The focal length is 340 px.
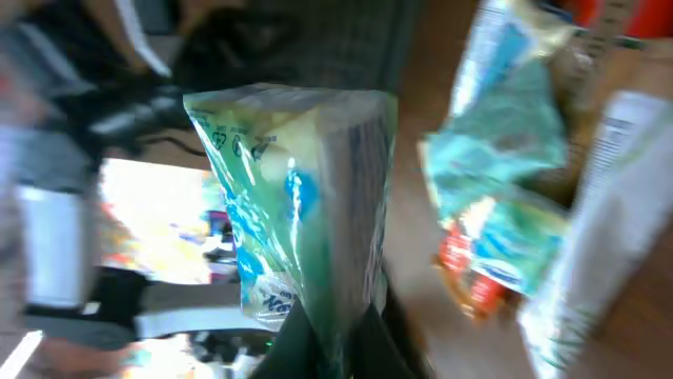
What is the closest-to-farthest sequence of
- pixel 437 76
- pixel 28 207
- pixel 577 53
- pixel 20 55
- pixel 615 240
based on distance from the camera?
pixel 615 240 < pixel 577 53 < pixel 20 55 < pixel 28 207 < pixel 437 76

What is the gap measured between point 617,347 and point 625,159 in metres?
0.123

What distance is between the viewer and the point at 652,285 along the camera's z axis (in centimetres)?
19.8

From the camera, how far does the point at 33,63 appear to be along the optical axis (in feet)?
0.918

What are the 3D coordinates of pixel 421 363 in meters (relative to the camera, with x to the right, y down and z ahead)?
(0.109, 0.218, 0.422)

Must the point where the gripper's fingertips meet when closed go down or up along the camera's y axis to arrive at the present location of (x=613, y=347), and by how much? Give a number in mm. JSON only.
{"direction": "down", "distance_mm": 67}

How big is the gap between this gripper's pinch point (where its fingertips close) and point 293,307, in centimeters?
1.6

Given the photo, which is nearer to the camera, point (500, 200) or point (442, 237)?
point (500, 200)

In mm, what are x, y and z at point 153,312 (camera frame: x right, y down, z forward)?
(-242, 166, 455)

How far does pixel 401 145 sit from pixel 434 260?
0.786ft

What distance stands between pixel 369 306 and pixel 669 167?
0.192 m

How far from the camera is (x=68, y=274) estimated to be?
0.394m

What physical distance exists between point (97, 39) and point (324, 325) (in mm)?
338

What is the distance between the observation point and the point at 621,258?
0.194m

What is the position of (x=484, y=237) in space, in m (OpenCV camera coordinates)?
(0.121, 0.040, 0.273)

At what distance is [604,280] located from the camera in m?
0.198

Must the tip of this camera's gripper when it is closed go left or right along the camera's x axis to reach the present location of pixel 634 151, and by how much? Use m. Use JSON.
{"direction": "right", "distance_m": 0.156}

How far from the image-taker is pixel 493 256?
268 mm

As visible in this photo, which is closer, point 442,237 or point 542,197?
point 542,197

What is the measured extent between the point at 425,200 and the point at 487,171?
0.202m

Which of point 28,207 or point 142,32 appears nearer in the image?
point 142,32

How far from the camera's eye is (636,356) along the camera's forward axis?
202mm

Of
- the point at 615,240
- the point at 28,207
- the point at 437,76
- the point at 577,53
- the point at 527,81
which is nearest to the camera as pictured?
the point at 615,240

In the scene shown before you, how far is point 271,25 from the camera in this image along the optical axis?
33.1 cm

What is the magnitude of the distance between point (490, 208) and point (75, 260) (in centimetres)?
44.1

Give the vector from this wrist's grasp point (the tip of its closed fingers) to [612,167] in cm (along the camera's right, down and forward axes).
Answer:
(14.9, -4.6, 8.5)

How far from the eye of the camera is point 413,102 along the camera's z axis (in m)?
0.524
